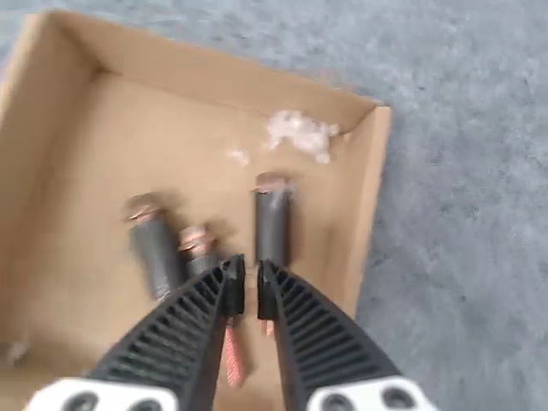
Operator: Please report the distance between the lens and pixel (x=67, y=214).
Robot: 20.8 cm
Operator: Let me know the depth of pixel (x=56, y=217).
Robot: 20.7 cm
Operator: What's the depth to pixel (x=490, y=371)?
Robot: 20.0 cm
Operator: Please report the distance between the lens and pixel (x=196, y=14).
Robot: 23.0 cm
